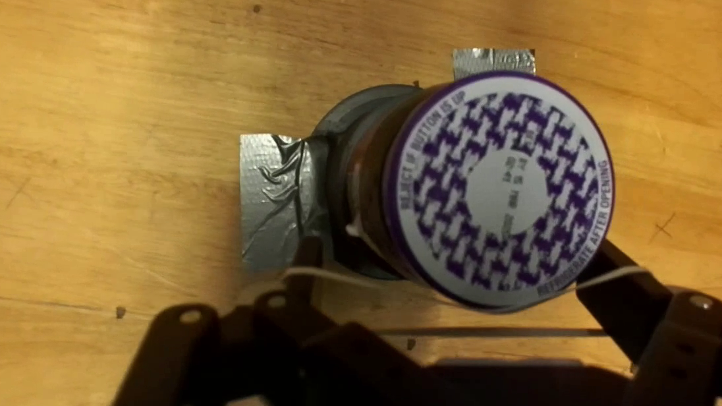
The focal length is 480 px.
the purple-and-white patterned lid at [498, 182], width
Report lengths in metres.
0.066 m
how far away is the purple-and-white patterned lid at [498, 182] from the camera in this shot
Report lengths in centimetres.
13.3 cm
